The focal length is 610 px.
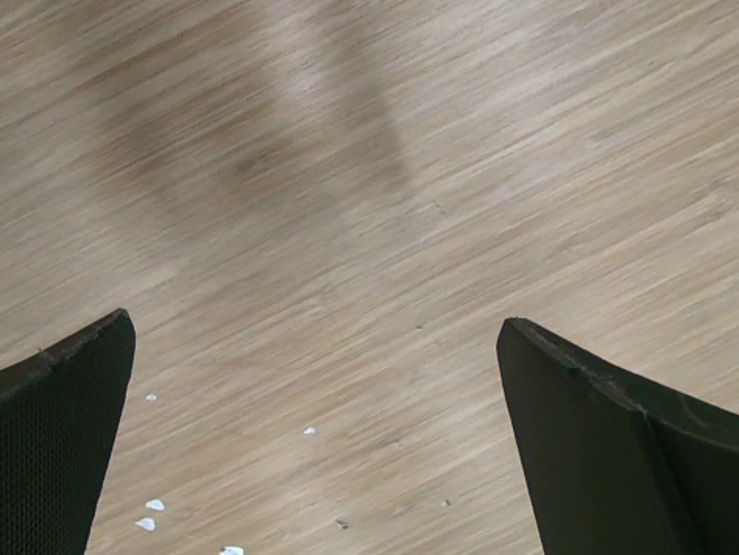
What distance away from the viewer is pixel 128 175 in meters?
0.172

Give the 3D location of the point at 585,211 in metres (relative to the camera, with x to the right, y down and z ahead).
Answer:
(0.074, -0.023, 0.215)

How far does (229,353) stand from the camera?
0.207 metres

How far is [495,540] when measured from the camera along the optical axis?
0.288 m

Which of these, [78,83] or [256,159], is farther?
[256,159]

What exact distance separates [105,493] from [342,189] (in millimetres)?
143

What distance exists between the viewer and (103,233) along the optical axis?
0.582 ft

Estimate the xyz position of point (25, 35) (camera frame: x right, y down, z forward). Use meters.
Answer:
(-0.088, -0.062, 0.149)

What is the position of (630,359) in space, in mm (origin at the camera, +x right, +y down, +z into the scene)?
(105, 33, 254)

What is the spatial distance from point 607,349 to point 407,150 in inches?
4.81

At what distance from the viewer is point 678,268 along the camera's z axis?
0.778 feet

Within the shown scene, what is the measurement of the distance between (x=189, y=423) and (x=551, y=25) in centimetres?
17.7

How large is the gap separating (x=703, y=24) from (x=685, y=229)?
0.239ft

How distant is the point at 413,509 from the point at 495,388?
66mm

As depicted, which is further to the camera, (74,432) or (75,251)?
(75,251)

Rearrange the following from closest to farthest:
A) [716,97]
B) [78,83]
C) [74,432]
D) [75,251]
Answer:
[74,432], [78,83], [75,251], [716,97]

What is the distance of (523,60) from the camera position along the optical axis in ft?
0.602

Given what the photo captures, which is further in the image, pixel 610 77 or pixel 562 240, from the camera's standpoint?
pixel 562 240

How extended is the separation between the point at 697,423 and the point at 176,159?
14.3cm

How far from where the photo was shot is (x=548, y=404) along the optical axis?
0.122m

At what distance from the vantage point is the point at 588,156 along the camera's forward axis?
0.672 feet

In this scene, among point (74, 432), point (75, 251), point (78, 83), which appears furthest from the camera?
point (75, 251)

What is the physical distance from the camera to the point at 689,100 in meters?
0.204
